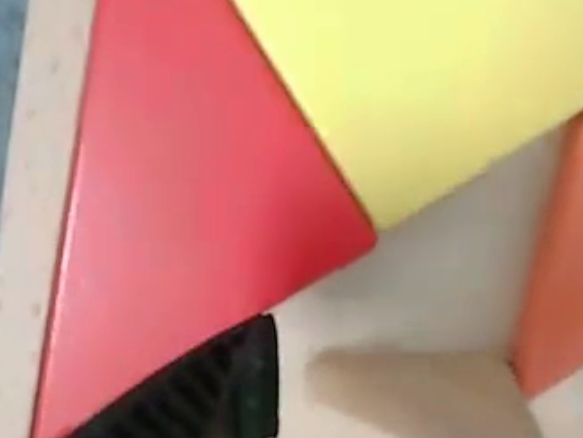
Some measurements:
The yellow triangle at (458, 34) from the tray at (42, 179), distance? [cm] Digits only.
7.0

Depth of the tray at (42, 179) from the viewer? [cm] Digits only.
13.2

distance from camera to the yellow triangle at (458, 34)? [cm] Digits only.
12.4

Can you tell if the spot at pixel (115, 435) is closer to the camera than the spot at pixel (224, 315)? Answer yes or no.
Yes.

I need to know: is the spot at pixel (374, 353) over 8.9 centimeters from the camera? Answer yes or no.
Yes.

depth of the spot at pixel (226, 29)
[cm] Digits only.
12.5

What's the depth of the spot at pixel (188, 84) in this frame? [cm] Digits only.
12.7

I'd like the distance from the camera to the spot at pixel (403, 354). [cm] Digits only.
14.3

